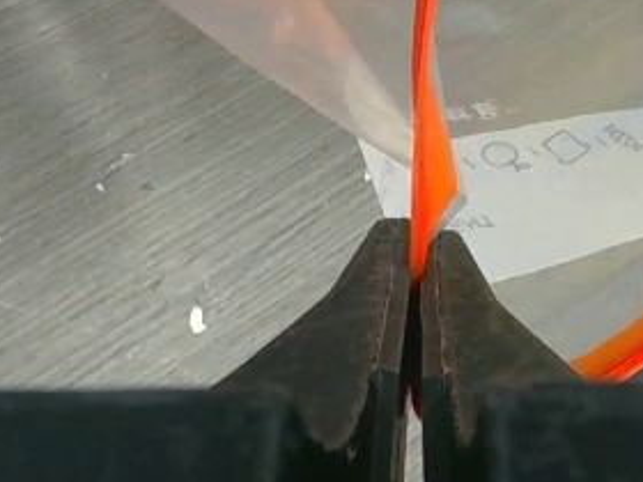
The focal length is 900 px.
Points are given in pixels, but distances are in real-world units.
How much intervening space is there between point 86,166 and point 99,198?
1.2cm

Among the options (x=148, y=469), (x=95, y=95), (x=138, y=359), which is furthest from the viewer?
(x=138, y=359)

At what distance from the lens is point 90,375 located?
0.315m

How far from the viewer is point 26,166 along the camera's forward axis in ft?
0.972

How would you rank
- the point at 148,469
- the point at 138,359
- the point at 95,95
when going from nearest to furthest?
the point at 148,469 → the point at 95,95 → the point at 138,359

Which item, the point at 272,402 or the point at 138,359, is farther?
the point at 138,359

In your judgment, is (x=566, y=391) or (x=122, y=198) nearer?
(x=566, y=391)

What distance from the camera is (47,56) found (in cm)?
29.2

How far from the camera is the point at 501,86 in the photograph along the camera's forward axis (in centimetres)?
35.8

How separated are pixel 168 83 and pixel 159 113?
0.41 inches

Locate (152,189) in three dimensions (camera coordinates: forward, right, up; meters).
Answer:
(0.311, -0.056, 0.018)

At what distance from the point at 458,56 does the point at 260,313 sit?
0.408 ft

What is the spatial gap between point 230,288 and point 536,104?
14.6 centimetres

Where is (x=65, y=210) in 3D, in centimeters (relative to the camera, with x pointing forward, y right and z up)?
(30.3, -8.2, 1.1)

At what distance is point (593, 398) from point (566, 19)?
1.159ft

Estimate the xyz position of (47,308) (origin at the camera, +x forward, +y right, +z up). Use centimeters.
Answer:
(30.6, -8.8, -2.1)

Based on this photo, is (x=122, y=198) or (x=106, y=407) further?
(x=122, y=198)

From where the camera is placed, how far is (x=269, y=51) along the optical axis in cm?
31.5

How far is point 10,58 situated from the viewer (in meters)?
0.289

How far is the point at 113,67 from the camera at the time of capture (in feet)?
0.983

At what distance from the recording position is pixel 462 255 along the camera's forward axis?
0.127 metres

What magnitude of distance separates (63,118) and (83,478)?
27.7cm

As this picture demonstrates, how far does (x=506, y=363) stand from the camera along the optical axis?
0.088 meters
